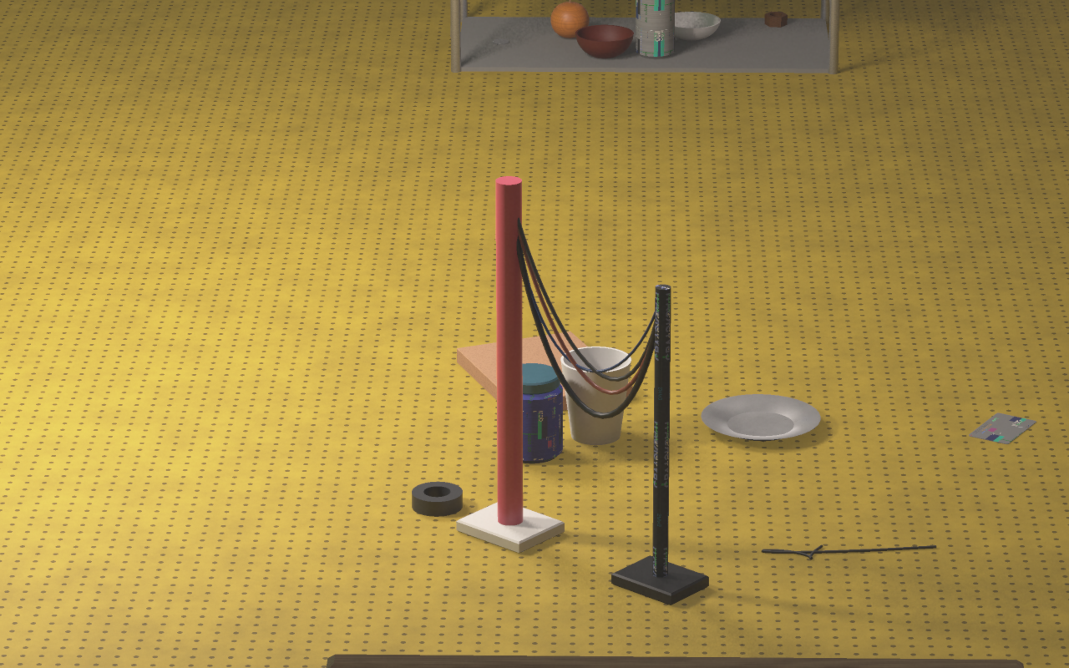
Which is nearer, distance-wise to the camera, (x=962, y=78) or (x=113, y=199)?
(x=113, y=199)

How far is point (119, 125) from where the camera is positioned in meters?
6.08

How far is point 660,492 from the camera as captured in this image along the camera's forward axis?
4479 millimetres

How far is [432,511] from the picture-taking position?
4711mm

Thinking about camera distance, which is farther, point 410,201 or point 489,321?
point 410,201

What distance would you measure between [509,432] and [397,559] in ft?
0.64

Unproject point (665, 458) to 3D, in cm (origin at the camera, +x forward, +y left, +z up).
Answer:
(446.5, -14.5, -13.9)

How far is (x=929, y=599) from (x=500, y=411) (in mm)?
536

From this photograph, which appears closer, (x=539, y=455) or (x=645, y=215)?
(x=539, y=455)

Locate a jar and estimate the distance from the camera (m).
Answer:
[541,413], 4.831 m

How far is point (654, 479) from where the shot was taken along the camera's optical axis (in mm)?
4478

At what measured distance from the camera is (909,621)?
4442 mm

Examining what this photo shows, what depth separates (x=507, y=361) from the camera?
4.58 m

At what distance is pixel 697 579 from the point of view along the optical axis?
14.805 ft

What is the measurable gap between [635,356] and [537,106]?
1.05 metres

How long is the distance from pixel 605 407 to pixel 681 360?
1.014 feet

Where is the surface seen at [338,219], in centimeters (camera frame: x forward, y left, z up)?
(568.4, 27.7, 16.3)

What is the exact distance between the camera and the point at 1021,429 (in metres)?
4.95

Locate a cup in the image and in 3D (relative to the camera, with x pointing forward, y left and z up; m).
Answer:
(595, 399), at (4.883, -0.074, -0.080)
